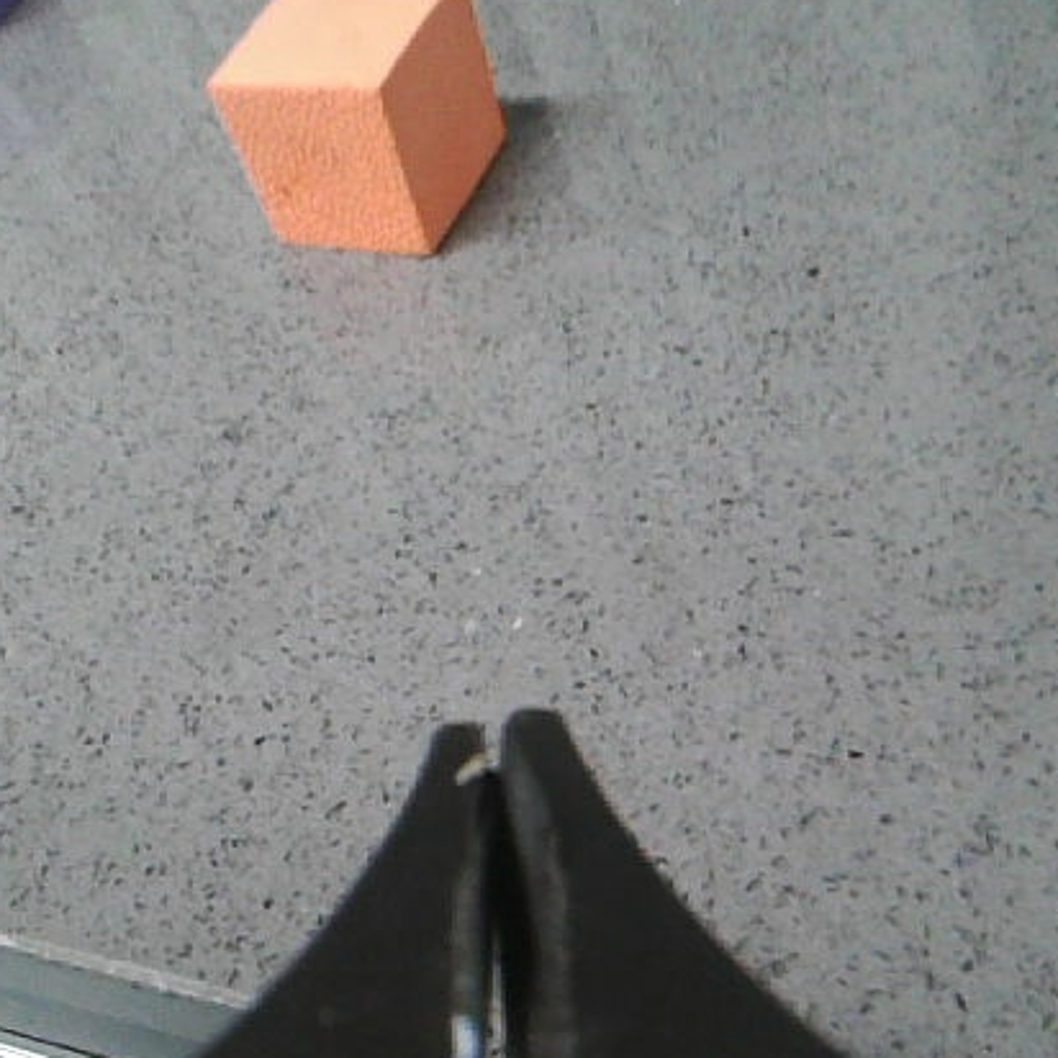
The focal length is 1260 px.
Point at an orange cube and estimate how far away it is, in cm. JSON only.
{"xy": [355, 93], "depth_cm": 35.4}
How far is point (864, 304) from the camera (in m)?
0.34
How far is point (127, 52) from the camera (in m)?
0.53
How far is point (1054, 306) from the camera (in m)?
0.32
